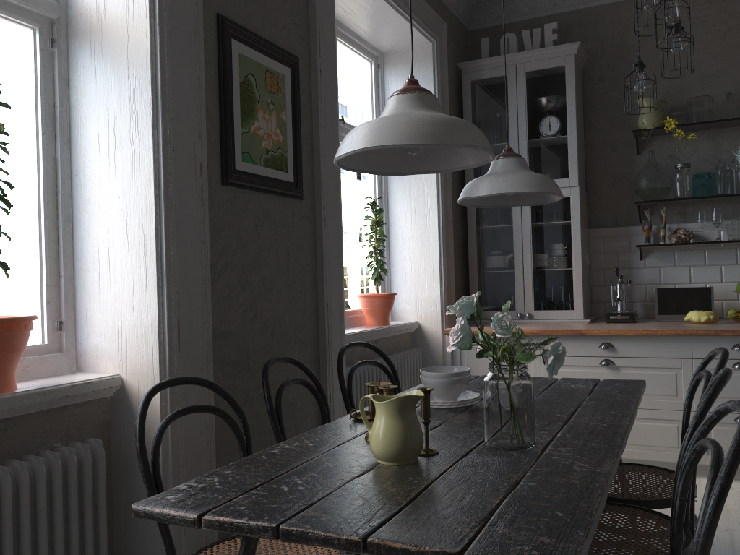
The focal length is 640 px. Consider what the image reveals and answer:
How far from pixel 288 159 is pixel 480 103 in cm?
235

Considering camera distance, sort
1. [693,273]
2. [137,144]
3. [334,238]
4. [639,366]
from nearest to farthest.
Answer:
1. [137,144]
2. [334,238]
3. [639,366]
4. [693,273]

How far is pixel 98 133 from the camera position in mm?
2094

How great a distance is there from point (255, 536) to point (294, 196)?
1.71 metres

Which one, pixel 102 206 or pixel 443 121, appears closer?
pixel 443 121

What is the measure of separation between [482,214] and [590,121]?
1061mm

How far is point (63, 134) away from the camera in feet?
6.98

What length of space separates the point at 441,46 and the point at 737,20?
1992 millimetres

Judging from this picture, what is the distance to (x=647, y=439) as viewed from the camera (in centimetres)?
375

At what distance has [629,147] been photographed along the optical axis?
458 centimetres

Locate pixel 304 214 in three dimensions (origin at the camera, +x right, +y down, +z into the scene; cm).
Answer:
(-41, -27, 279)

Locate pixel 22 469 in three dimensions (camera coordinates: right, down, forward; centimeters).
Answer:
(-100, 51, 170)

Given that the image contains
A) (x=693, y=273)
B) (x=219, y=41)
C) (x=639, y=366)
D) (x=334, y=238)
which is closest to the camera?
(x=219, y=41)

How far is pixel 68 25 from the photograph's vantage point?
215 cm

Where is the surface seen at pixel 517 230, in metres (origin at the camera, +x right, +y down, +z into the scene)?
(0.85, -0.33, 4.51)

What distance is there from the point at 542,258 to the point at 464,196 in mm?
2337

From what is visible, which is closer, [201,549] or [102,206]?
[201,549]

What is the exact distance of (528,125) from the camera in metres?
4.48

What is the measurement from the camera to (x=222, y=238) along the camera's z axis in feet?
7.50

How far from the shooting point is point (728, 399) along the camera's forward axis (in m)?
3.58

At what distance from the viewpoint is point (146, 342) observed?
2.01 meters

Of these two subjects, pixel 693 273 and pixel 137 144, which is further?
pixel 693 273

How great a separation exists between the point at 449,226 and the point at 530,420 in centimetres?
285
